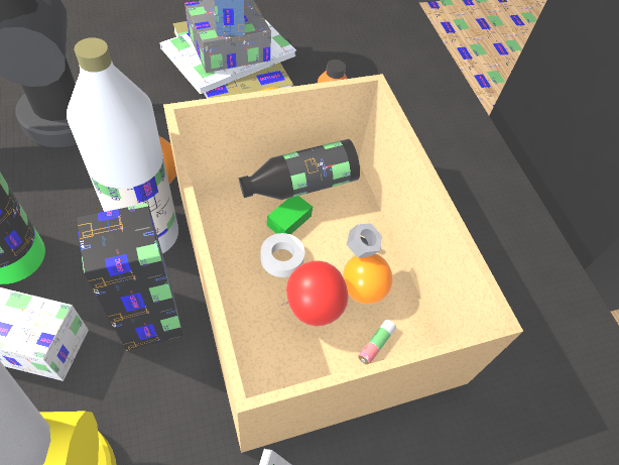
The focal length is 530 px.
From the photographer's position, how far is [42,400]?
0.624m

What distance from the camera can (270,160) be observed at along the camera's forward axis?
756mm

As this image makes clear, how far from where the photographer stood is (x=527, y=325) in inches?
29.01

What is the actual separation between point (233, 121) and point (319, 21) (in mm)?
468

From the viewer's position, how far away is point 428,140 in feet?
3.025

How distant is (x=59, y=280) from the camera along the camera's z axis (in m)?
0.713

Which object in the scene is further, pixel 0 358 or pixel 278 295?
pixel 278 295

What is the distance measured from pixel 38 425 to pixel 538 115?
4.701 feet

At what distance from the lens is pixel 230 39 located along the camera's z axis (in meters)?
0.886

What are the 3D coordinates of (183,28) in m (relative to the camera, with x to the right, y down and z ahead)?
(-0.232, -0.376, 1.001)

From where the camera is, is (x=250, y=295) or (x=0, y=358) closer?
(x=0, y=358)

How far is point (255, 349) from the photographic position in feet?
2.229

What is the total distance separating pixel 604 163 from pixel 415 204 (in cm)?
82.3

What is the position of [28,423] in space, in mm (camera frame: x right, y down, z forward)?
(-226, 153, 424)

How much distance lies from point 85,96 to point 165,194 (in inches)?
6.80

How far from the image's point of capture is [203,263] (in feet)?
1.813
